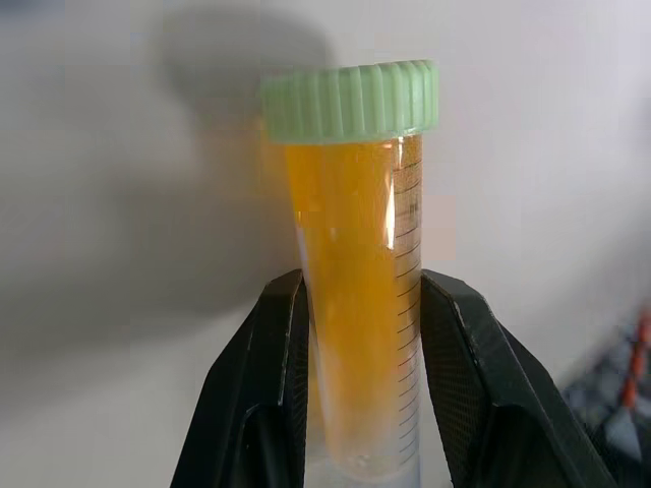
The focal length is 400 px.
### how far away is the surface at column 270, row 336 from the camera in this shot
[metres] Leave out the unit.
0.08

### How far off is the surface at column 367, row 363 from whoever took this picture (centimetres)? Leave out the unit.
10

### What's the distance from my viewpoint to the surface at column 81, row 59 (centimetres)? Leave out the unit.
7

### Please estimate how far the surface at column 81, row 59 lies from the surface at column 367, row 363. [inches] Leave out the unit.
3

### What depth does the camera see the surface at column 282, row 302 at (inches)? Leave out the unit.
3

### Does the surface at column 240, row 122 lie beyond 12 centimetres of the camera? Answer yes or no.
No

